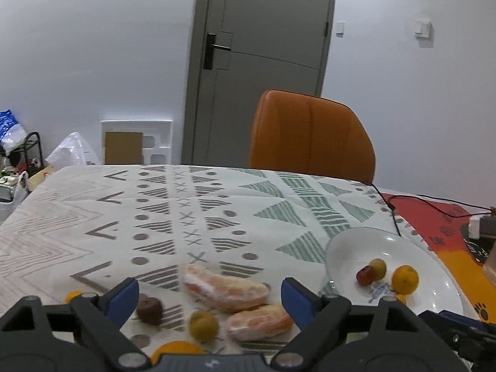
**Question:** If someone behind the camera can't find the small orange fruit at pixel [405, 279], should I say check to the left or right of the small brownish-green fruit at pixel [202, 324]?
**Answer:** right

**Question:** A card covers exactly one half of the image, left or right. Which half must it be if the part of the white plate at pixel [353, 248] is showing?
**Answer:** left

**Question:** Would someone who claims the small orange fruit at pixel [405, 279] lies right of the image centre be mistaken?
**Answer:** no

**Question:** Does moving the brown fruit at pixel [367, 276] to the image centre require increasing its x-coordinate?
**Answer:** no

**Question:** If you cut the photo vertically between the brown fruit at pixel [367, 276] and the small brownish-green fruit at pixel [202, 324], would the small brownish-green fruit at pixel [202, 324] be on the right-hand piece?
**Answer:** no

